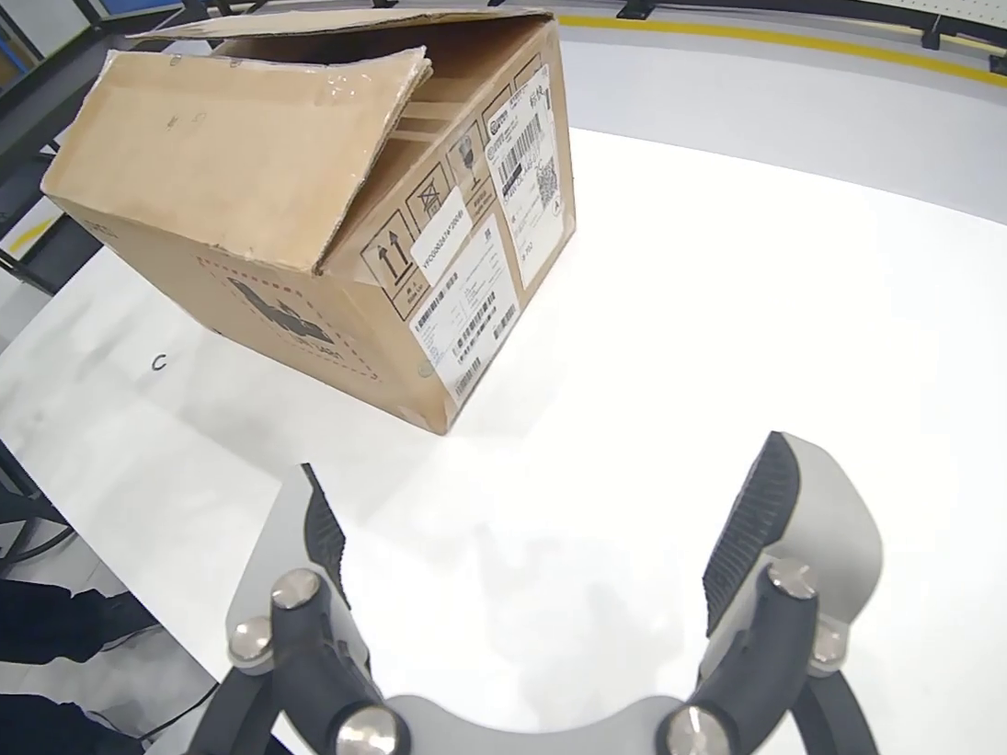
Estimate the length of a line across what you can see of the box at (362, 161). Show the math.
Actual size ~ 30.9 cm
Edges: (152, 52), (552, 261)
Size in the image = sqrt((552 - 152)**2 + (261 - 52)**2) = 451 px
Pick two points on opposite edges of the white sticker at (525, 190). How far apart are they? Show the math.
Actual size ~ 12.9 cm
Edges: (516, 94), (534, 276)
Size in the image = sqrt((534 - 516)**2 + (276 - 94)**2) = 183 px
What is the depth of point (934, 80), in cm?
145.4
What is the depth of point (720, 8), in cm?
181.4
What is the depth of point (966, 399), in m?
0.284
